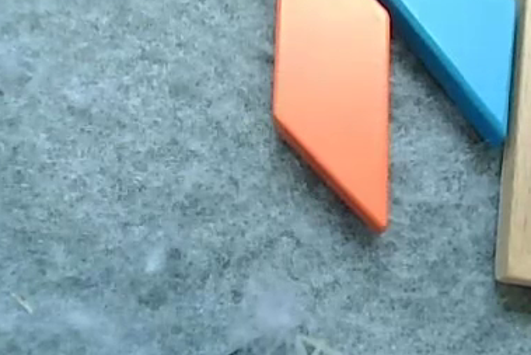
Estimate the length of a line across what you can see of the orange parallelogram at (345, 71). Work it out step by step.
Physical size: about 2.5 cm
Edges: (272, 71), (390, 72)
Apparent size = sqrt((390 - 272)^2 + (72 - 71)^2) = 118 px
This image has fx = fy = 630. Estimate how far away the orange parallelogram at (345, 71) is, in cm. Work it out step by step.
Depth = focal length * physical size / apparent size = 630 * 2.5 / 118 = 13.3 cm
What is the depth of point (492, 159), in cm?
14.5
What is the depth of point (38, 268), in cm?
13.7
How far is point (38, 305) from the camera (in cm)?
13.5
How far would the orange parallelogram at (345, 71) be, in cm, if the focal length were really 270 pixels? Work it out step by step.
Depth = focal length * physical size / apparent size = 270 * 2.5 / 118 = 5.7 cm
